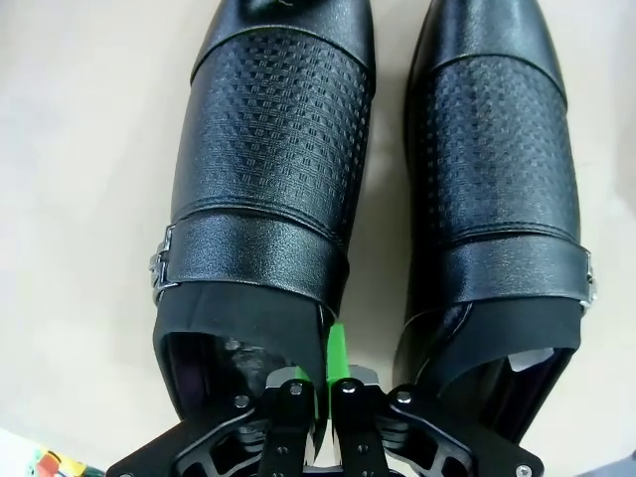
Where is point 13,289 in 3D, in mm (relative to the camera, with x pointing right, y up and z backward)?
(-250, -36, -219)

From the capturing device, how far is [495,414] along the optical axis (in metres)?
0.150

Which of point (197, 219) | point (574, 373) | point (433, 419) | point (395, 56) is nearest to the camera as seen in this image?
point (433, 419)

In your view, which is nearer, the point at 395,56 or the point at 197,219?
the point at 197,219

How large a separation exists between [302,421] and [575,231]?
0.399 ft

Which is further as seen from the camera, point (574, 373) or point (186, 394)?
point (574, 373)

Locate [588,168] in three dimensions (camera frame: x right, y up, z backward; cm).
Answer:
(16.7, 4.8, -17.5)

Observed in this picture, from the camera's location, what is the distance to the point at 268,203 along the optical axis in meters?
0.115

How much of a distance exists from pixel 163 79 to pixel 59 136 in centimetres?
8.4

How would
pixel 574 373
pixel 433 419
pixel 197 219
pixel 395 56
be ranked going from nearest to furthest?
pixel 433 419 → pixel 197 219 → pixel 395 56 → pixel 574 373

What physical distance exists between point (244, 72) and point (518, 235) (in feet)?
0.382

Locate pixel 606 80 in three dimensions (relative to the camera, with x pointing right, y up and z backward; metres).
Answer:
(0.180, 0.103, -0.156)

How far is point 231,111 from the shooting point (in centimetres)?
12.4

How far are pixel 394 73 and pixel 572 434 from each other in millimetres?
344

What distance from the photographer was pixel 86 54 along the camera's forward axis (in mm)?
164

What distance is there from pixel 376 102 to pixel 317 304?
11.0cm

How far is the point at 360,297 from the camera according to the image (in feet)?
0.674

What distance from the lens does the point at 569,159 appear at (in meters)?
0.125

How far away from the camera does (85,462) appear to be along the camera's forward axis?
28.4cm

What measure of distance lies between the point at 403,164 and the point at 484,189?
0.066m

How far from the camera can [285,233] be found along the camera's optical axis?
0.373 ft

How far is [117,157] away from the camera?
185 millimetres

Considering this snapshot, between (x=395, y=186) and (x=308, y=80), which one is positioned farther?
(x=395, y=186)
